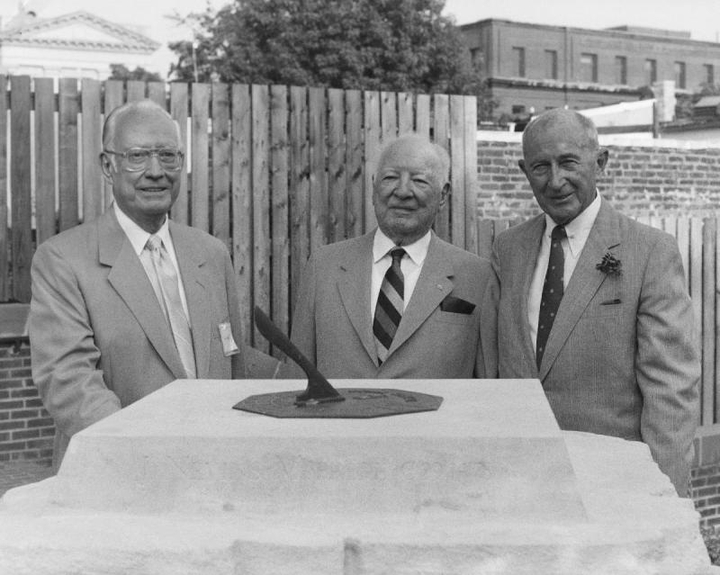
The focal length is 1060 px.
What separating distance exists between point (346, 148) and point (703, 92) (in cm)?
4865

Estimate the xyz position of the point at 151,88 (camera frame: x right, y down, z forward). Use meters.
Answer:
(-1.42, -1.35, 7.19)

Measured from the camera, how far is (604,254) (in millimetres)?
3174

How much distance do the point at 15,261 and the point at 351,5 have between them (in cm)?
2546

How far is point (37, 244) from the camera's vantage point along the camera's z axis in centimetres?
707

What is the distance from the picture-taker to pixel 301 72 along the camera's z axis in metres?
29.8

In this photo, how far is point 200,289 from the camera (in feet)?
10.6

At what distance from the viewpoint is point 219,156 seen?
7.34 m

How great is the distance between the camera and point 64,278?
303cm

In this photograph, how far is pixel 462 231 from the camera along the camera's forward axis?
312 inches

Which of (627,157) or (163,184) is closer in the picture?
(163,184)

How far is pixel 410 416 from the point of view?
2283 mm

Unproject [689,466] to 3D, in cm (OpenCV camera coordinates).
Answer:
(97, 52, 309)

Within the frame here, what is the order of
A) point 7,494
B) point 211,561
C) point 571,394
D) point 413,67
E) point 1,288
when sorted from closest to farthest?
point 211,561, point 7,494, point 571,394, point 1,288, point 413,67

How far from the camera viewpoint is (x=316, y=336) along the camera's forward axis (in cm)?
359

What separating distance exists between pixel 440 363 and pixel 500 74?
56500 mm

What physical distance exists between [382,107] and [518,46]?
53575mm

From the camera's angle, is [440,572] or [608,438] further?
[608,438]

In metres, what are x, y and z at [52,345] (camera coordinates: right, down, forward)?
(-0.85, 0.16, 2.91)

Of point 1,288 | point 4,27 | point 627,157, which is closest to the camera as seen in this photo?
point 1,288

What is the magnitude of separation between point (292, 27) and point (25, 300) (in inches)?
974

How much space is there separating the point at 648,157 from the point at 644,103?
46.6ft

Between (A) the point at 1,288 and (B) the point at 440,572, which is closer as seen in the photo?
(B) the point at 440,572
